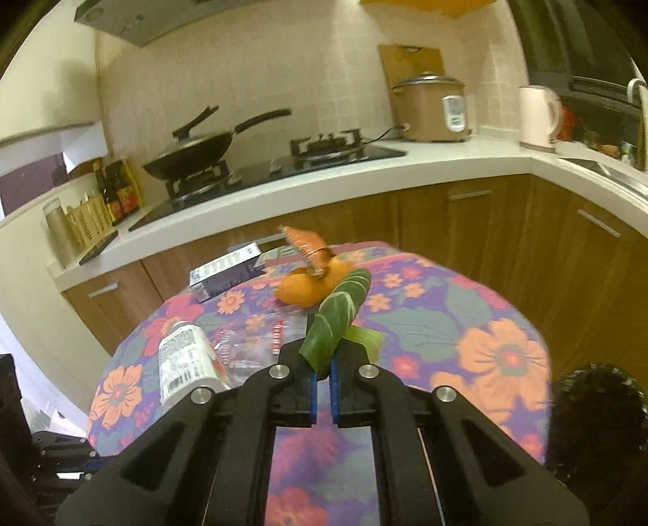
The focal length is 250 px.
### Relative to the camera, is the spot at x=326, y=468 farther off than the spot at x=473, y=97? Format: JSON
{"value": false}

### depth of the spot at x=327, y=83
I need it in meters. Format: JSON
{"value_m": 0.814}

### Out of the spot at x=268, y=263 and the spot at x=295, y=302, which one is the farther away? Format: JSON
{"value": "spot at x=268, y=263"}

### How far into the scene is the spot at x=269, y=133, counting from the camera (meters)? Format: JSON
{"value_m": 0.887}

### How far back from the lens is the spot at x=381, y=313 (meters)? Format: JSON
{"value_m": 0.283}

